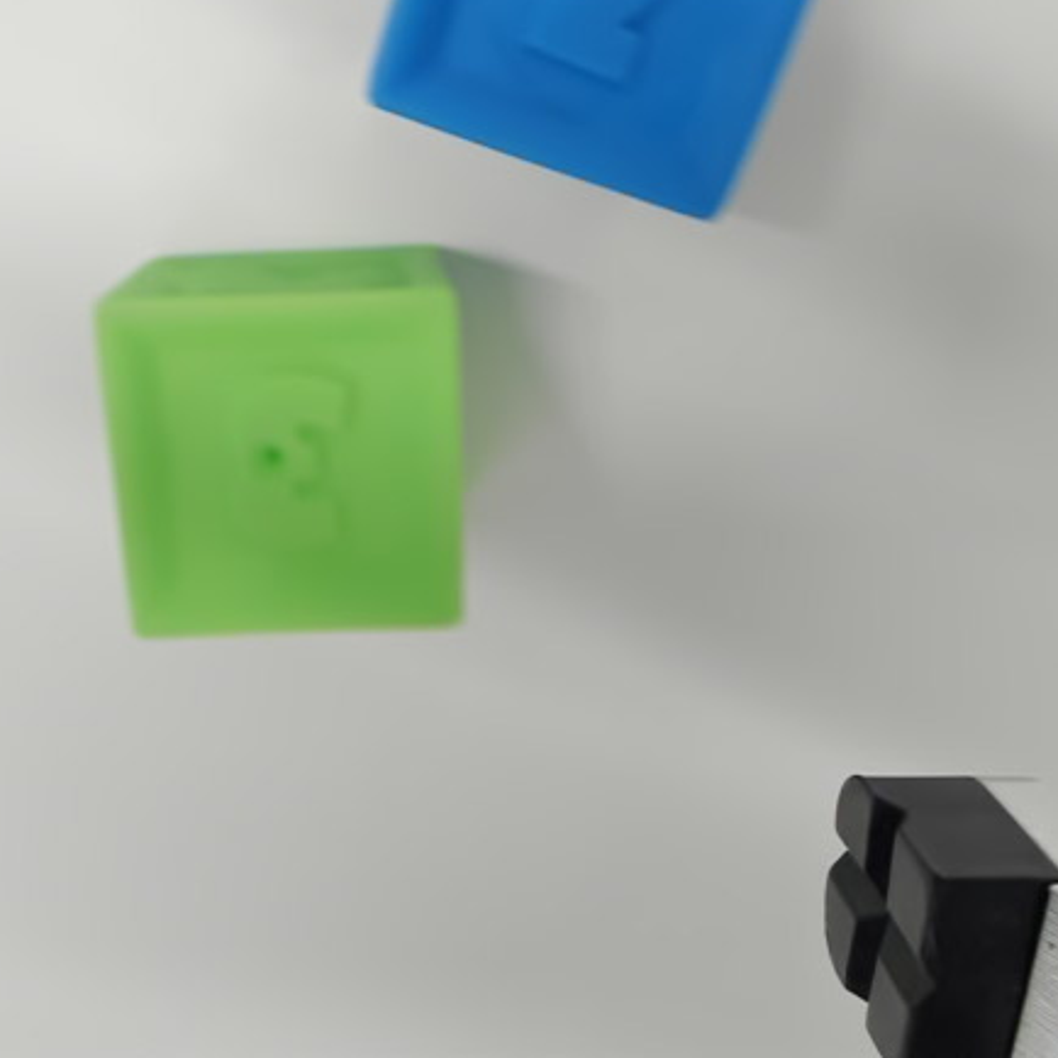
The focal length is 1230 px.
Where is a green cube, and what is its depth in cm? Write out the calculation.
Pixel: (284, 386)
Edge pixels: (113, 449), (458, 435)
Size in pixels = √((458 − 113)² + (449 − 435)²) = 345 px
Physical size ≈ 5.3 cm
Depth = focal length × physical size ÷ size in pixels = 1230 × 5.3 ÷ 345 = 18.9 cm
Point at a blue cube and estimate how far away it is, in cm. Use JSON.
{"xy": [591, 32], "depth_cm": 17.2}
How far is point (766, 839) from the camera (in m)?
0.26
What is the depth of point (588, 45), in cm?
17.2
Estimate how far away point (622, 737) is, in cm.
25.8
